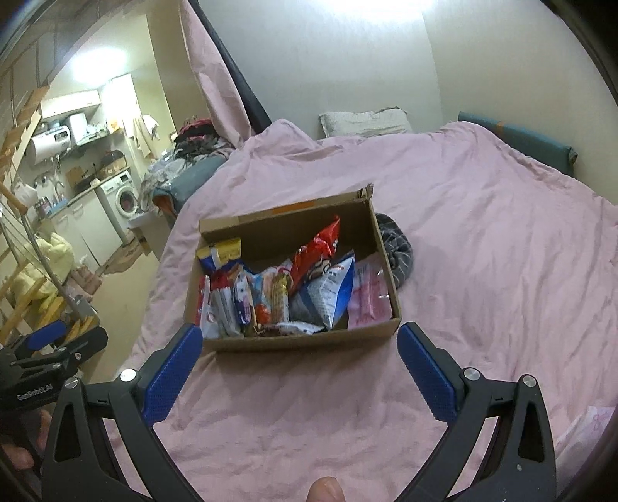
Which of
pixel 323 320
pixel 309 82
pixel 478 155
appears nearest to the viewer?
pixel 323 320

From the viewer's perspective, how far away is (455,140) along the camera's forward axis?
2.697 ft

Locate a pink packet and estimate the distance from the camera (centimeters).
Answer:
(369, 297), 28.0 centimeters

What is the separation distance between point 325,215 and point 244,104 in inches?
44.74

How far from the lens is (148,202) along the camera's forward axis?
33.61 inches

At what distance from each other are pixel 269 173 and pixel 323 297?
0.716 m

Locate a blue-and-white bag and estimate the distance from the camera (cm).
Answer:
[334,290], 28.7 cm

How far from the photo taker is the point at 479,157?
2.232 feet

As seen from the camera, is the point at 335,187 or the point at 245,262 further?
the point at 335,187

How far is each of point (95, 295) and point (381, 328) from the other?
7.513 feet

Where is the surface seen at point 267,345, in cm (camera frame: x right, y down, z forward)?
(-4.0, 10.9, 28.1)

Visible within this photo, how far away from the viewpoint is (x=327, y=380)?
0.891 feet

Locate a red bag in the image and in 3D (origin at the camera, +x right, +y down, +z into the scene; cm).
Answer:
[314, 251], at (1.9, -0.7, 28.5)

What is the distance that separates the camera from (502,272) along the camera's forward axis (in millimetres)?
304

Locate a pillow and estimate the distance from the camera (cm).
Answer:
[365, 121], 136.2 cm

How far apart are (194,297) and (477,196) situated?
0.699 metres

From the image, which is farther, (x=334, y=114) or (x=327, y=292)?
(x=334, y=114)

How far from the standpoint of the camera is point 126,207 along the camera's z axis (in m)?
2.225

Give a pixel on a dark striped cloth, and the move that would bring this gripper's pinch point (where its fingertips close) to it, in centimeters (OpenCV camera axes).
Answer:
(395, 247), offset (16.6, -5.3, 26.1)

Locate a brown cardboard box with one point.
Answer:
(309,338)

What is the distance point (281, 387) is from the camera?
0.902ft

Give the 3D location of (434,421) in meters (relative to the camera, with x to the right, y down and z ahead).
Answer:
(0.148, 0.180, 0.184)

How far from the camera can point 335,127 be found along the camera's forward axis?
1.378 meters
